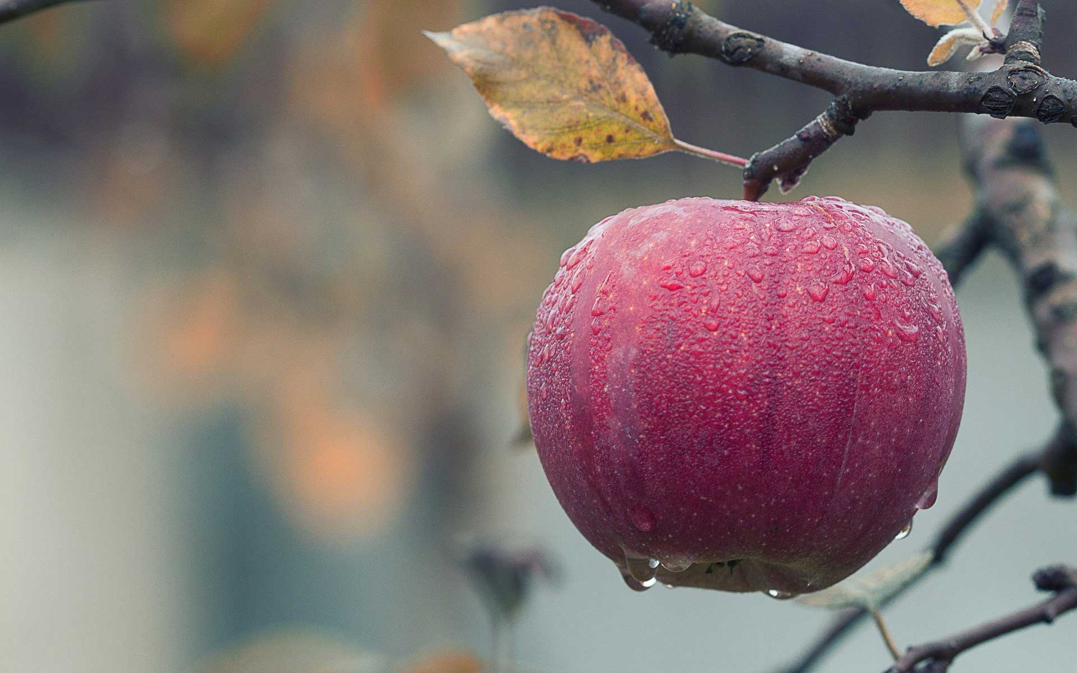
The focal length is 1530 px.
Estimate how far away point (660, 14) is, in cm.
26.5
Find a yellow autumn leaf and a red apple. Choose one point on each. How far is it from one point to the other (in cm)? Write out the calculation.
Yellow autumn leaf: at (561, 85), depth: about 28.1 cm
Red apple: at (744, 388), depth: about 26.3 cm
Gap across the image: about 6.3 cm
Depth gap = 28.1 - 26.3 = 1.8 cm
Straight-line distance = sqrt(gap across the image^2 + depth gap^2) = sqrt(6.3^2 + 1.8^2) = 6.6 cm
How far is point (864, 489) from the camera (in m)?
0.269
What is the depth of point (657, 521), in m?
0.273
